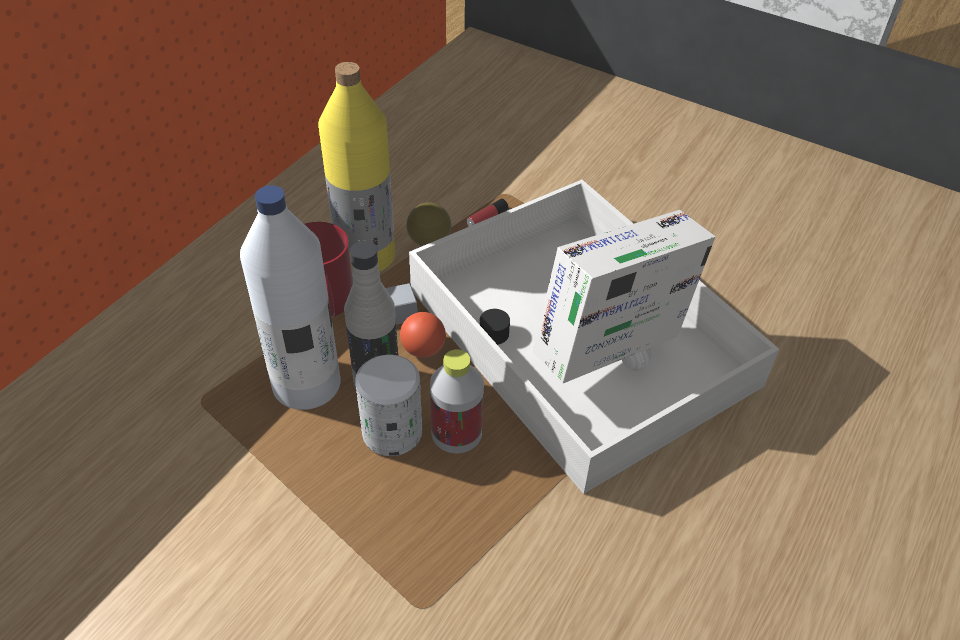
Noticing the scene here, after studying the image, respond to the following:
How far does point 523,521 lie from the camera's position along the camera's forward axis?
3.335 ft

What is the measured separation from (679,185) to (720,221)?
0.102 meters

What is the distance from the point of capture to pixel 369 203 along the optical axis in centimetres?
119.5

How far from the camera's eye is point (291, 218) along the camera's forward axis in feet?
3.090

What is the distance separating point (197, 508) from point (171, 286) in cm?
37.8

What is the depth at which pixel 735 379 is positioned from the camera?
108.4 cm

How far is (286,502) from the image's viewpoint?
1.027 meters

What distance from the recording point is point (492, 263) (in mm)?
1303

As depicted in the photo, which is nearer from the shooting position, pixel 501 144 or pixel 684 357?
pixel 684 357

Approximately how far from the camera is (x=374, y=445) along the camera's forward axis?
3.477 feet

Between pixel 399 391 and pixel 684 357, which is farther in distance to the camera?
pixel 684 357

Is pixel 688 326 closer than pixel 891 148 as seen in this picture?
Yes

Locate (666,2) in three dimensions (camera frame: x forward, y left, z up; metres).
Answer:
(1.516, -0.320, 0.544)

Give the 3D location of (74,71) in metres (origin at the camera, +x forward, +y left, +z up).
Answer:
(1.114, 0.511, 0.313)

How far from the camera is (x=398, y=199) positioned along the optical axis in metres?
1.405

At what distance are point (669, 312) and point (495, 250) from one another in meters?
0.303

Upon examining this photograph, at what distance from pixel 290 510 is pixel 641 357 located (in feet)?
1.561
